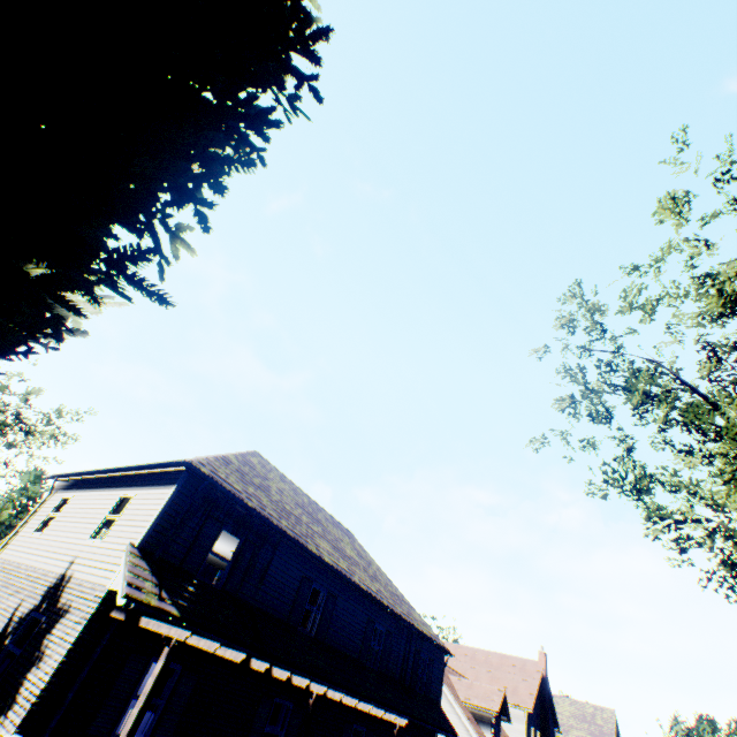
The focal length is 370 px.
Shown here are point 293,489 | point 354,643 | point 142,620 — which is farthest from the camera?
point 293,489

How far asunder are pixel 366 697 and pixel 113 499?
39.3 feet

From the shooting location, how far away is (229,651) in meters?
8.35

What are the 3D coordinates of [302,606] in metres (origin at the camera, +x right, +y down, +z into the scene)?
(-2.50, 8.98, 13.91)

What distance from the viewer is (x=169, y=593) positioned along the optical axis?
9.50 metres

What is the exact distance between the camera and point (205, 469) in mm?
11719

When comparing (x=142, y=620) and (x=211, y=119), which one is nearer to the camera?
(x=211, y=119)

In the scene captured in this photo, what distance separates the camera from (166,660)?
23.1 feet

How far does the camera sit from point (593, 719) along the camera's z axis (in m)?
43.7

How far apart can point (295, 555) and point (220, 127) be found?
1480 cm

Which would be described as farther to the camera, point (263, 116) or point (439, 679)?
point (439, 679)

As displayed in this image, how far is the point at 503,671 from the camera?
36125 mm

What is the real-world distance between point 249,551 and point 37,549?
7.48 m

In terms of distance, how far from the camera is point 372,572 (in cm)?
2067

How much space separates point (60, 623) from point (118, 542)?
6.47 feet

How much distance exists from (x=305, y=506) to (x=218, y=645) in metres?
12.0

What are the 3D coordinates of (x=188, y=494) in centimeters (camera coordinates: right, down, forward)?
(-548, 384, 1121)

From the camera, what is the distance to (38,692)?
7.83m

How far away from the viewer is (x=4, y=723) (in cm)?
771

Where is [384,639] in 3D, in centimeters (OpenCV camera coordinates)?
(74, 1290, 1753)

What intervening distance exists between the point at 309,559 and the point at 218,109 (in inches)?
612

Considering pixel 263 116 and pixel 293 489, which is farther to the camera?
pixel 293 489

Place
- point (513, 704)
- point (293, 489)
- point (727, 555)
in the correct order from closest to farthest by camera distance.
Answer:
point (727, 555)
point (293, 489)
point (513, 704)
